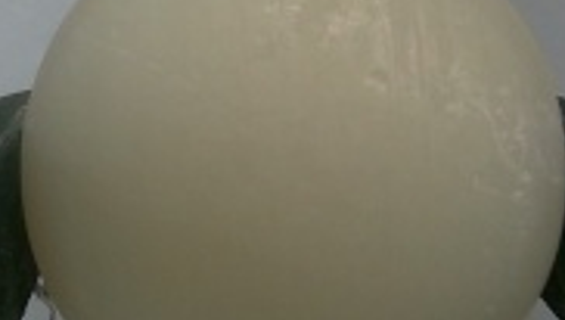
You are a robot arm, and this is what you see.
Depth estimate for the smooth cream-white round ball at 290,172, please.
7.3 cm

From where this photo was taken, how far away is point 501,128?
7.6 cm

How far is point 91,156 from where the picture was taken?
7.6 cm

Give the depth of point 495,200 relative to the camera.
7.6 cm

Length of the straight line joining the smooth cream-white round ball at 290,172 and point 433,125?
1.6 cm

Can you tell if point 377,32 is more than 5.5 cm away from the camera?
yes

